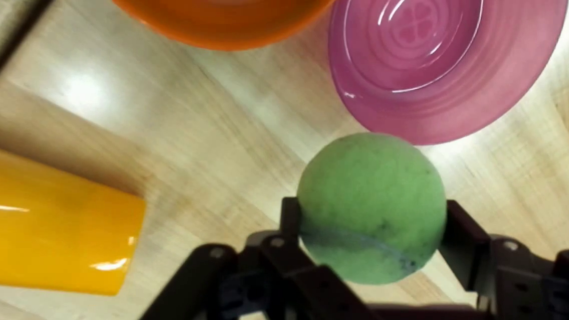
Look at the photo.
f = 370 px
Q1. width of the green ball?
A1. 2.2 in.

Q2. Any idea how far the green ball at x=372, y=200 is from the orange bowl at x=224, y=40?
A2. 3.6 in.

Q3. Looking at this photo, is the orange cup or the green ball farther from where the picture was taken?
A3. The orange cup.

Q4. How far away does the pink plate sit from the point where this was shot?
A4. 8.4 in.

